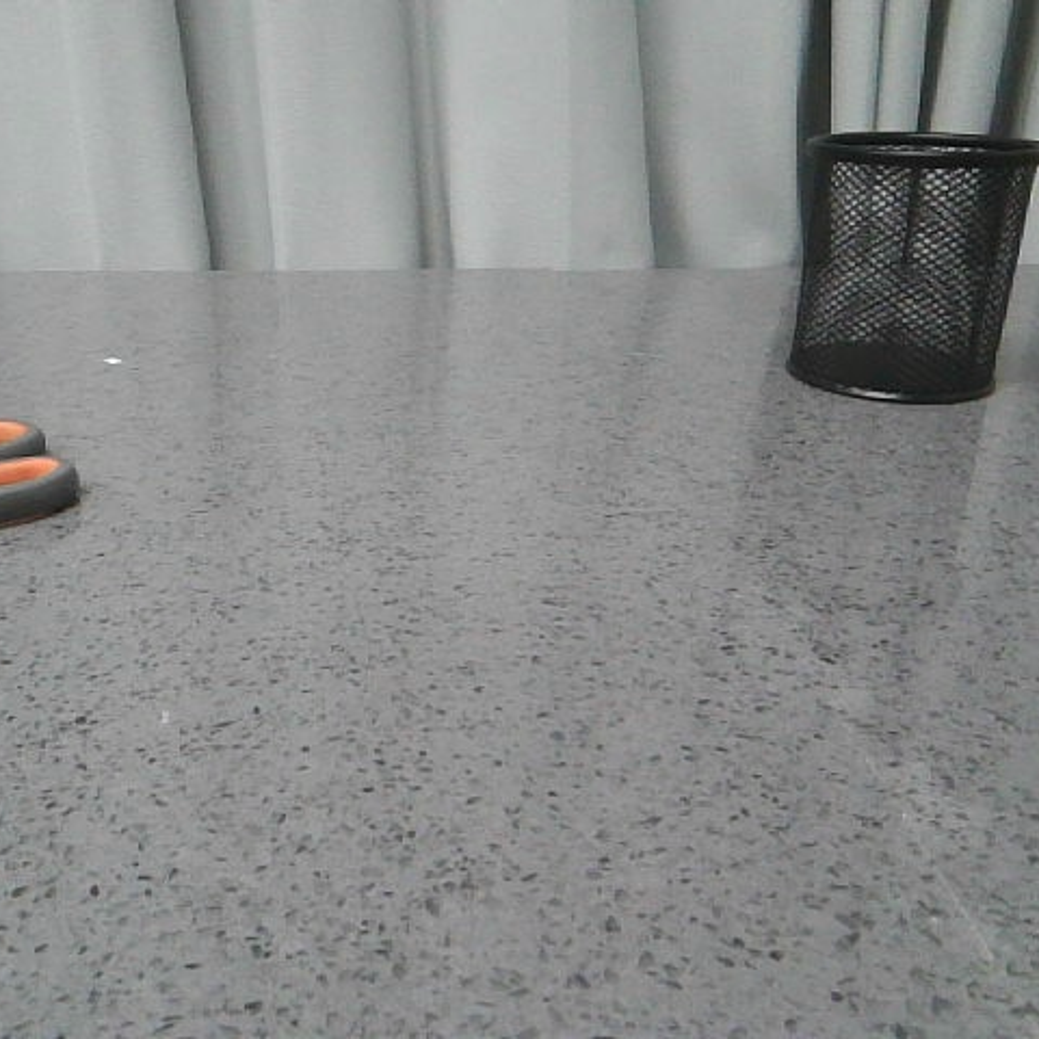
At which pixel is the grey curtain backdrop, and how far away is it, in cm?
(94, 133), 64.0 cm
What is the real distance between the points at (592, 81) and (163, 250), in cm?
27.9
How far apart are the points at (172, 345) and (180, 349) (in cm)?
0.7
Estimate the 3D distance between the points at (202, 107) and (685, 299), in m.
0.34
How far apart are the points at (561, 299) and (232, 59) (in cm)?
25.7
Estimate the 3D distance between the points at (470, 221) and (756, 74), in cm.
19.9
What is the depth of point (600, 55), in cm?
61.9
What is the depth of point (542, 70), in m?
0.63
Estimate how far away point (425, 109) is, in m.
0.70
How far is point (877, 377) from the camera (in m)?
0.43
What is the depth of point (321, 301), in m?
0.68
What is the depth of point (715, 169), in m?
0.69
